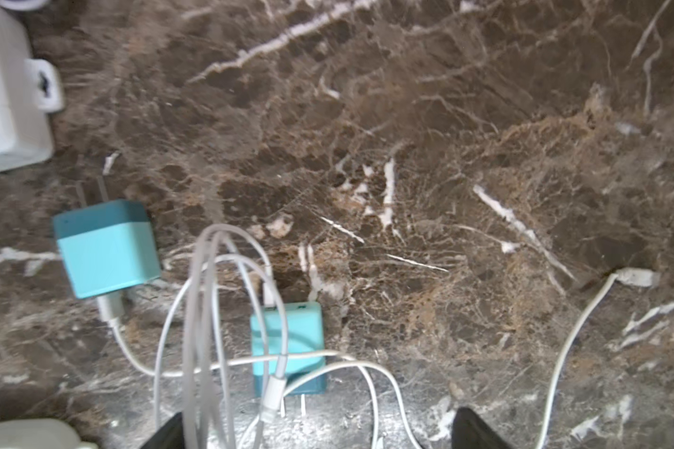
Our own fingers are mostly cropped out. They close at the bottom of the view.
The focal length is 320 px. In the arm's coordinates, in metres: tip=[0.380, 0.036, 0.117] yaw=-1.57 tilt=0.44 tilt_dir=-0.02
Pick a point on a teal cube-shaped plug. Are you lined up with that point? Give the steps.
Teal cube-shaped plug: at (106, 241)
Where the gripper would land: (323, 340)
Offset right in the picture ≈ -0.120 m
Offset up in the picture ≈ 0.051 m
Picture right, in the arm's axes = (cos(yaw), sin(yaw)) = (cos(-1.57), sin(-1.57)) = (0.001, -1.000)
Picture up, in the arm's axes = (-sin(yaw), cos(yaw)) = (1.000, 0.001)
Move = offset right × picture right + offset up × picture up = -0.120 × (0.001, -1.000) + 0.051 × (1.000, 0.001) = (0.051, 0.120) m
New position = tip + move = (0.380, 0.036) + (0.051, 0.120) = (0.431, 0.156) m
Distance to move = √(0.051² + 0.120²) = 0.130 m
Lined up (within 0.02 m)? 0.130 ≥ 0.02, so no
